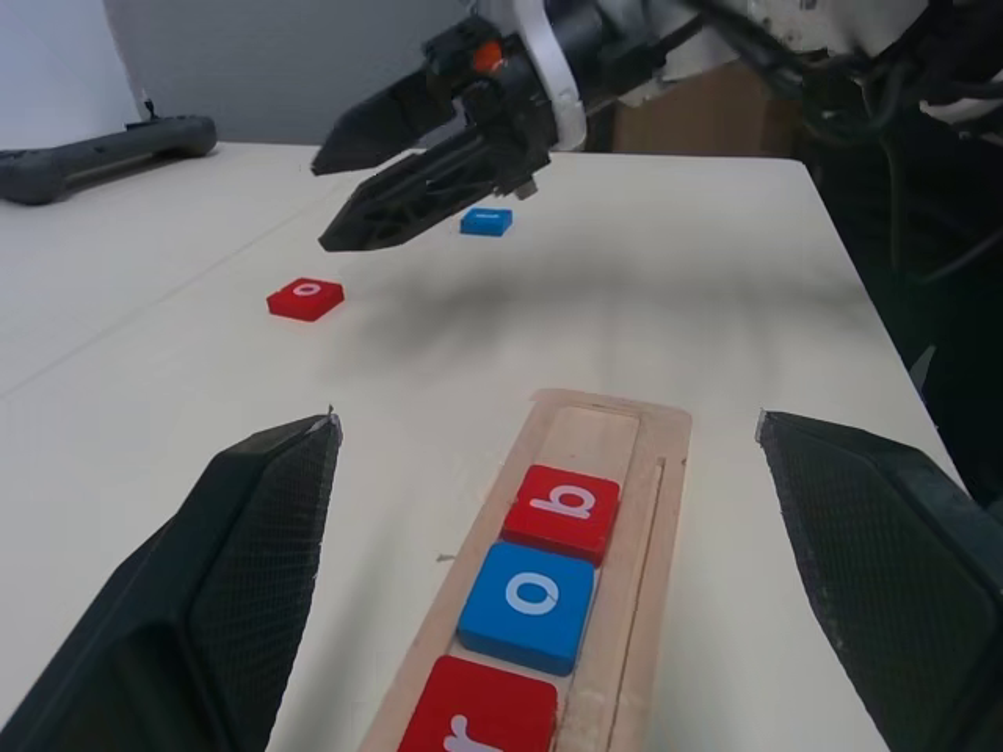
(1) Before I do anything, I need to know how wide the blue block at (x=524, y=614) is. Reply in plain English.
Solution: 2.6 centimeters wide.
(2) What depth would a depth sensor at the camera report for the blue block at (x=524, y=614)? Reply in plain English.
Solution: Depth: 13.3 centimeters.
